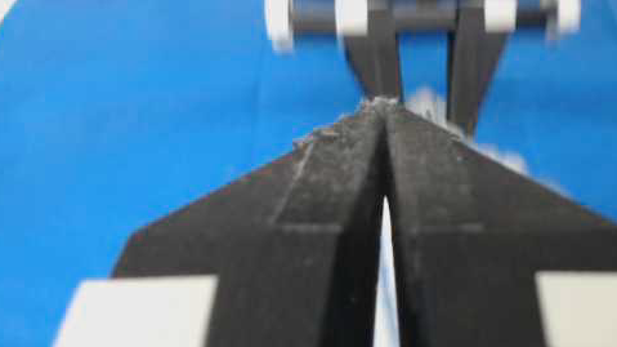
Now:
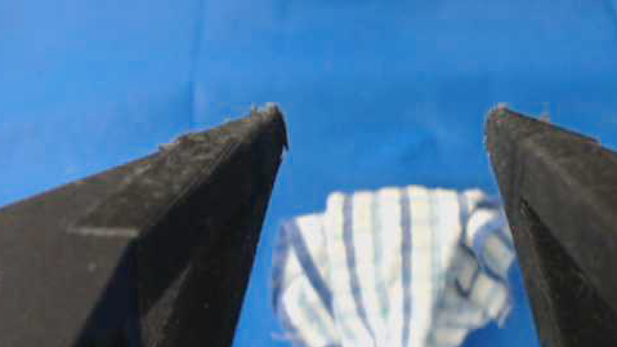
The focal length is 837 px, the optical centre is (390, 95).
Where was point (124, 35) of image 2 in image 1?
[202, 48]
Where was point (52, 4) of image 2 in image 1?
[141, 25]
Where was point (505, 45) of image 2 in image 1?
[530, 63]
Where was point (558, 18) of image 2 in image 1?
[576, 45]
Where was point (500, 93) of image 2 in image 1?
[526, 96]
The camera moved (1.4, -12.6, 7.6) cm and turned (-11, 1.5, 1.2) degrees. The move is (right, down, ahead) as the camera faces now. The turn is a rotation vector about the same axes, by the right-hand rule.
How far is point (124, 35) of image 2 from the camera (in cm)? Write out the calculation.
Same point in image 1: (202, 48)
Lens distortion: small
Corrected for the turn = (202, 48) rotated by (11, -1.5, -1.2) degrees = (170, -113)
Disparity in y = -113 − 35 = -148 px
Pixels from centre = -113 − 95 = -208 px
Depth = (focal length × move down − pixels from centre × move ahead) ÷ disparity = (837 × (-12.6) − (-208) × 7.6) ÷ (-148) = (-10546.2 − (-1580.8)) ÷ (-148) = -8965.4 ÷ (-148) = 60.6 cm
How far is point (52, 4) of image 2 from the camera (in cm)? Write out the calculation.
Same point in image 1: (141, 25)
Lens distortion: small
Corrected for the turn = (141, 25) rotated by (11, -1.5, -1.2) degrees = (104, -137)
Disparity in y = -137 − 4 = -141 px
Pixels from centre = -137 − 95 = -232 px
Depth = (focal length × move down − pixels from centre × move ahead) ÷ disparity = (837 × (-12.6) − (-232) × 7.6) ÷ (-141) = (-10546.2 − (-1763.2)) ÷ (-141) = -8783 ÷ (-141) = 62.3 cm
